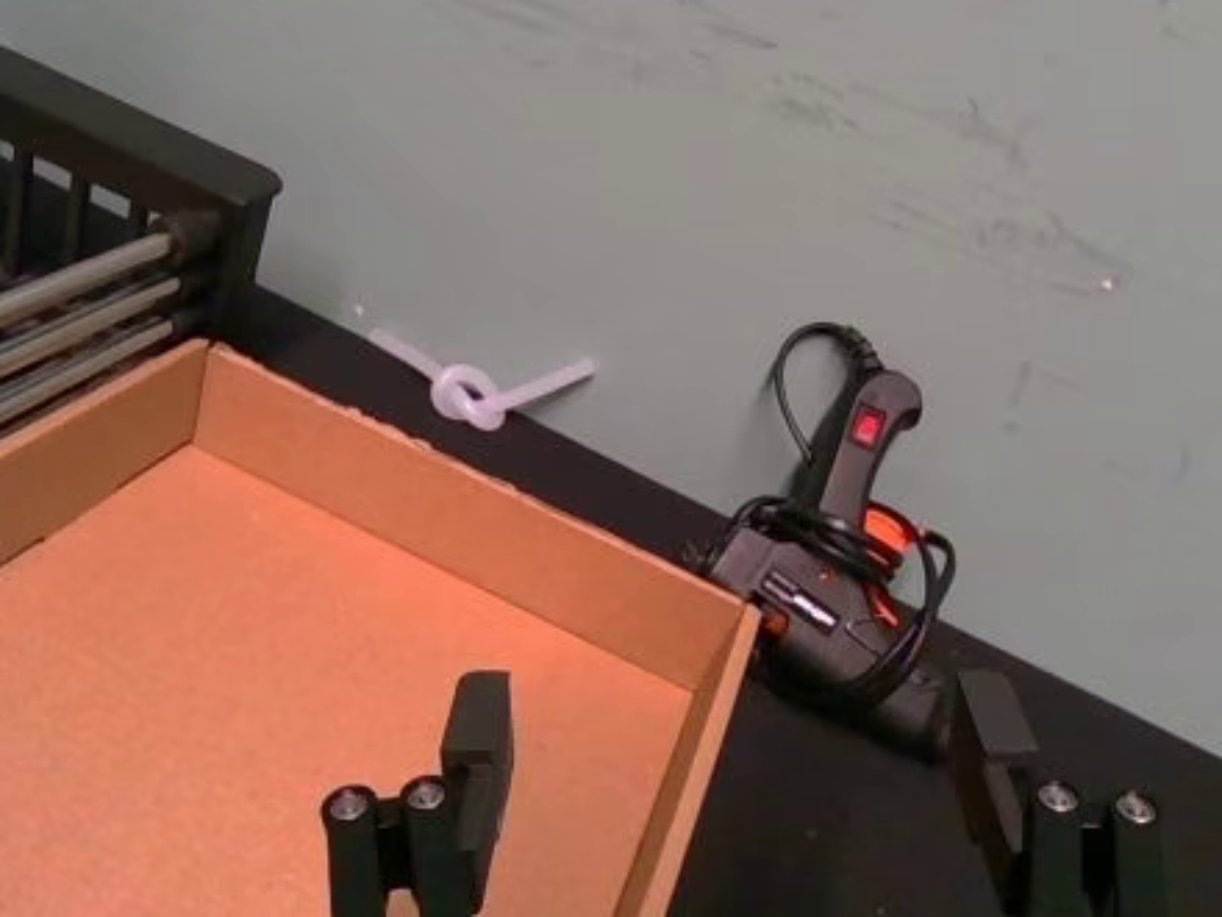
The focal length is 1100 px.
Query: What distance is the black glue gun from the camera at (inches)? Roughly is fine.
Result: approximately 14 inches
